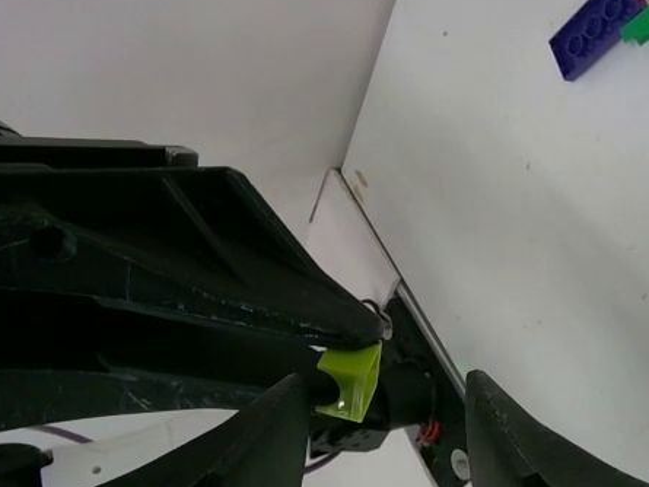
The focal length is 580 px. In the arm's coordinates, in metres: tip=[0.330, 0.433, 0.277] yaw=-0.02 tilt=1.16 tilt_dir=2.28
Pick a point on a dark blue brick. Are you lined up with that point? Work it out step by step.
Dark blue brick: pixel (589, 34)
Spot straight below the gripper: (386, 383)
Offset right in the picture ~ -0.125 m (measured in the arm's xy plane; from this camera angle, the point appears right of the landing spot)
Offset up in the picture ~ 0.163 m
Picture right, in the arm's axes = (cos(yaw), sin(yaw)) = (cos(-0.02), sin(-0.02)) = (1.000, -0.020)
Picture up, in the arm's axes = (-sin(yaw), cos(yaw)) = (0.020, 1.000)
Move = offset right * picture right + offset up * picture up = -0.125 * (1.000, -0.020) + 0.163 * (0.020, 1.000) = (-0.122, 0.166) m
New position = tip + move = (0.330, 0.433) + (-0.122, 0.166) = (0.208, 0.599) m
Length of the move = sqrt((-0.122)**2 + 0.166**2) = 0.206 m
Lined up (within 0.02 m)? 0.206 >= 0.02, so no
